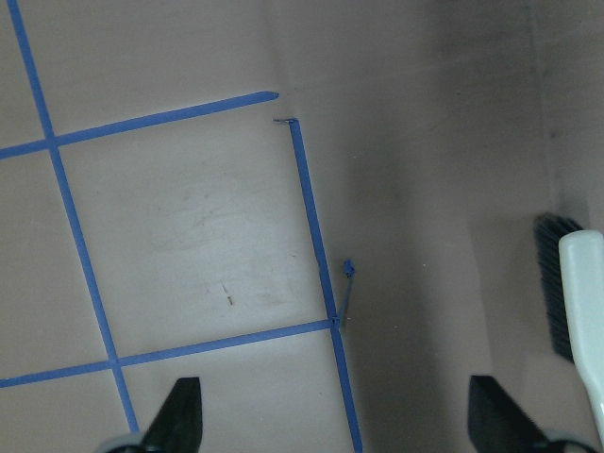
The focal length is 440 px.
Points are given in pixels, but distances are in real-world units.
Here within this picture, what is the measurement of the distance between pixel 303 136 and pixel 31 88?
0.890ft

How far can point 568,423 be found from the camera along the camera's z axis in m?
0.472

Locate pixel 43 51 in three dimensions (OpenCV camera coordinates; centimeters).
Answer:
(-25.3, -17.2, 42.3)

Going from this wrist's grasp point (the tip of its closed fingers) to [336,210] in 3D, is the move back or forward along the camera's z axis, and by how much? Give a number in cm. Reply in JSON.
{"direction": "forward", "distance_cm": 28.2}

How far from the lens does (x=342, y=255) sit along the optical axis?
1.474 feet

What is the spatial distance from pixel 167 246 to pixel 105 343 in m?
0.128

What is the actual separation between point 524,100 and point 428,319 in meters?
0.236

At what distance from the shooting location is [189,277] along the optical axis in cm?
45.6

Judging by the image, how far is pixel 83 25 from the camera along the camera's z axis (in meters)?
0.419

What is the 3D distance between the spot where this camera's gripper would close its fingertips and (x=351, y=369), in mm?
324

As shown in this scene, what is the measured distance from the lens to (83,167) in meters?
0.440

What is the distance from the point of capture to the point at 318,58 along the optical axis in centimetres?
41.9

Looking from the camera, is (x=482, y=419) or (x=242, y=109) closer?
(x=482, y=419)

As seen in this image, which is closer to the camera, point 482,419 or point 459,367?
point 482,419

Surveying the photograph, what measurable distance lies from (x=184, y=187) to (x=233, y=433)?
27.5 centimetres

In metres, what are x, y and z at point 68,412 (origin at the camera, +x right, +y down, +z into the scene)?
(-0.261, 0.205, 0.483)

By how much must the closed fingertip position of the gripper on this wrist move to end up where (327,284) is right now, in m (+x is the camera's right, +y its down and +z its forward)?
(0.012, 0.001, 0.294)

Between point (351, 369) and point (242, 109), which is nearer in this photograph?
point (242, 109)

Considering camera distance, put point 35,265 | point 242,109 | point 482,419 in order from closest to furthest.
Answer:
1. point 482,419
2. point 242,109
3. point 35,265

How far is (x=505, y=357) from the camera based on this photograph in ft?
1.517

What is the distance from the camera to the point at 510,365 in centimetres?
46.4

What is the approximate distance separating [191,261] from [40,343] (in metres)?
0.191

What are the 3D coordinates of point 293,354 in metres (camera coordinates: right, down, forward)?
(-0.012, 0.135, 0.467)

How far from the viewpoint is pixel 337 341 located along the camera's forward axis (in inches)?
18.24

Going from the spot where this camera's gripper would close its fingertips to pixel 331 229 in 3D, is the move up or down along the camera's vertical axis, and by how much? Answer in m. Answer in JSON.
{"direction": "up", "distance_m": 0.056}

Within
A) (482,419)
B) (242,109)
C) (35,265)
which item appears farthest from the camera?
(35,265)

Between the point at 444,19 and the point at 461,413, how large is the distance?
0.404 metres
